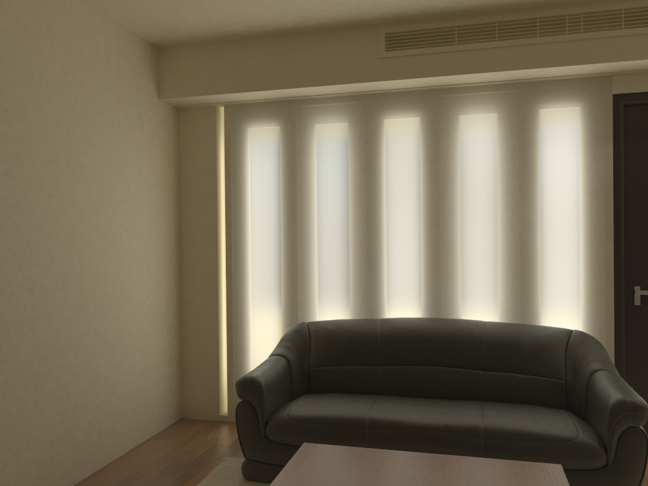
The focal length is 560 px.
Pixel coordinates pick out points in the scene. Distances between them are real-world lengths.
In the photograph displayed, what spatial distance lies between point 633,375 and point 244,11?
3609 millimetres

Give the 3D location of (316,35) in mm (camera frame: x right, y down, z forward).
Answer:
(-53, -1510, 4077)

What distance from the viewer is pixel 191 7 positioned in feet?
11.9

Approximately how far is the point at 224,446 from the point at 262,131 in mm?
2414

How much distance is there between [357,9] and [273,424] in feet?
8.86

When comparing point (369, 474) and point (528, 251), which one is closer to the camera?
point (369, 474)

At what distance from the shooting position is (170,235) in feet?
15.0

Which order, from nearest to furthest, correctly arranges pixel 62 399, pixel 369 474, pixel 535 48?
pixel 369 474 < pixel 62 399 < pixel 535 48

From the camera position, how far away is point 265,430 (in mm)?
3414

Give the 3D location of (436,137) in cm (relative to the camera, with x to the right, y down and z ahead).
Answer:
(83, -78, 415)

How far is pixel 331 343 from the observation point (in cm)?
396

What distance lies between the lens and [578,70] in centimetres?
375

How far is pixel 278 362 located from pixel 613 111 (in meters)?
2.87

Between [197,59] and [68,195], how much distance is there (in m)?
1.56

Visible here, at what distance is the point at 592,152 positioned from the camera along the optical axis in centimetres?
388

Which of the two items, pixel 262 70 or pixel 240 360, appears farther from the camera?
pixel 240 360

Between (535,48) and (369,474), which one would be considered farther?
(535,48)

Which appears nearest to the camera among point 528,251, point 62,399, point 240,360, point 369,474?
point 369,474

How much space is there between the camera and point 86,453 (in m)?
3.55

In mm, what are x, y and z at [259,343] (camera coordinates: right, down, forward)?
(-516, 807, 4512)

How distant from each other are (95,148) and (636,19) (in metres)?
3.68

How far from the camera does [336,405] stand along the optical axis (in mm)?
3447

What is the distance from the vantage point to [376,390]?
382 centimetres
